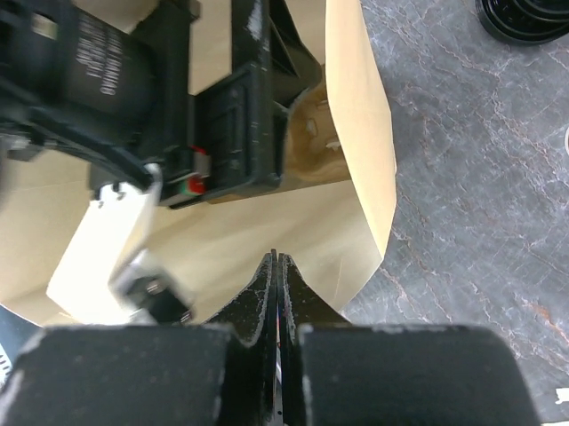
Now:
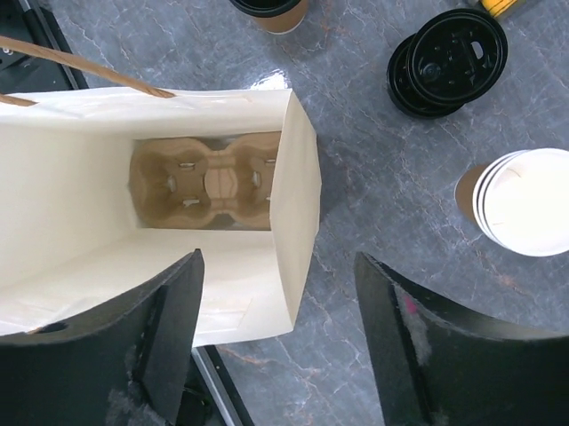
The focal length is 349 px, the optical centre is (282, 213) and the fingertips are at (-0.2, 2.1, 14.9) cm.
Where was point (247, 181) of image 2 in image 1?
[302, 131]
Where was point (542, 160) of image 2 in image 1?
out of view
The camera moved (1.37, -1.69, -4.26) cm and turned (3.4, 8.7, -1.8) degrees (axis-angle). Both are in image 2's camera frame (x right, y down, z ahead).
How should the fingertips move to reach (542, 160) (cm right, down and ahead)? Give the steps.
Match in image 1: out of view, so can't triangulate
Depth by eye: about 27.5 cm
Right of the camera: about 20.8 cm
Down from the camera: about -4.3 cm
From the fingertips = (right, down, depth) - fingertips = (20.8, -4.3, 27.5) - (-0.2, 2.1, 14.9) = (21.0, -6.4, 12.6) cm
Between the fingers? no
